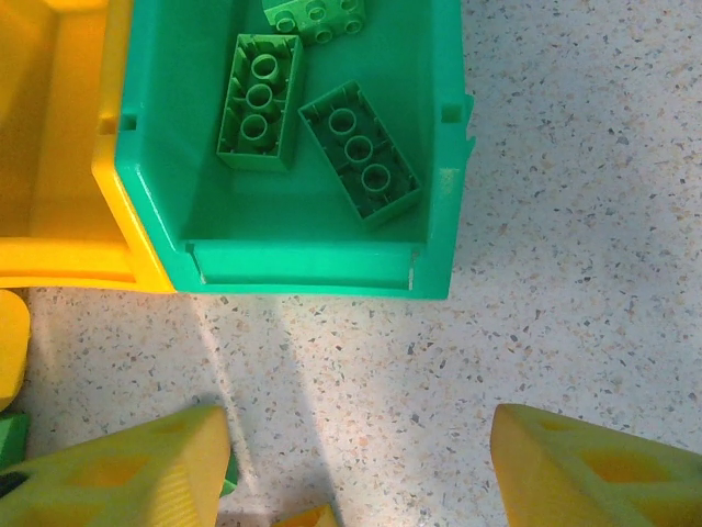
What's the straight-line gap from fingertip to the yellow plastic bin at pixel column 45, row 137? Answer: 26.1 centimeters
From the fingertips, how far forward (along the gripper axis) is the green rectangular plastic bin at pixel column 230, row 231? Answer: 13.7 centimeters
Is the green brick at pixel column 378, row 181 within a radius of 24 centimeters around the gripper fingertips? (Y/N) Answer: Y
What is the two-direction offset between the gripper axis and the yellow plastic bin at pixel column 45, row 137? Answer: left by 18.1 centimeters and up by 3.1 centimeters
